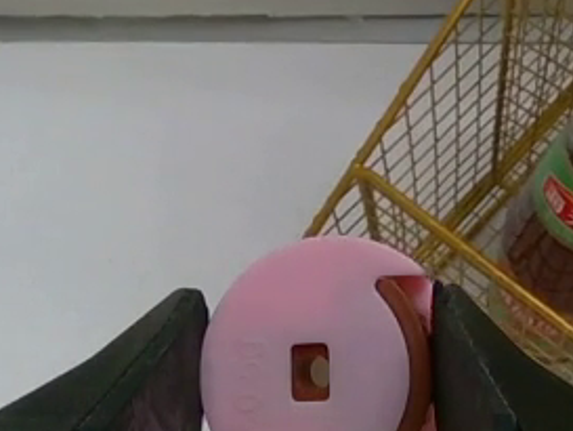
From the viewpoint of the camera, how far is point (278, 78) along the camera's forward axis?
0.490 meters

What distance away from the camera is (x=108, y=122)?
49.8 cm

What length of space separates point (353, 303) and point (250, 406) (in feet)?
0.079

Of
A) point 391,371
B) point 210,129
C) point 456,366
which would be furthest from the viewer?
point 210,129

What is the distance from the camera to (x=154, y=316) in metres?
0.130

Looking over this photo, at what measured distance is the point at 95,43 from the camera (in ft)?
1.737

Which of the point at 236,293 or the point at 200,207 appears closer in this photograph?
the point at 236,293

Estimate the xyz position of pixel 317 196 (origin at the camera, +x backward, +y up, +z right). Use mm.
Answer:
(-451, 10, 18)

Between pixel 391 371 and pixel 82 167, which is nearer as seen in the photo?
pixel 391 371

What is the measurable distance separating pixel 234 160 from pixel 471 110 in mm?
136

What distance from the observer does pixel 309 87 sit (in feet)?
1.583

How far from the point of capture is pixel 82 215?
47.4 centimetres

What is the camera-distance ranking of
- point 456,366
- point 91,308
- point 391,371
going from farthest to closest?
point 91,308, point 391,371, point 456,366

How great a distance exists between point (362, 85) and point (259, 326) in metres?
0.351

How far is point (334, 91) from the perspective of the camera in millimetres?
479

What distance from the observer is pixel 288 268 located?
0.144 metres

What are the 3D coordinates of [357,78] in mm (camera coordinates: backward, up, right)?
(-479, 79, 42)

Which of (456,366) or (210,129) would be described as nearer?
(456,366)

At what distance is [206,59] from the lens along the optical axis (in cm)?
50.6

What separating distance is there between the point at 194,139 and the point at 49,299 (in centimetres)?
11.8

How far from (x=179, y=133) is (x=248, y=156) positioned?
0.046m

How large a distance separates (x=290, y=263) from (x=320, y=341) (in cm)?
1.4

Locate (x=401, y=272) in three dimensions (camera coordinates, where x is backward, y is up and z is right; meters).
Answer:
(-0.141, -0.010, 0.020)
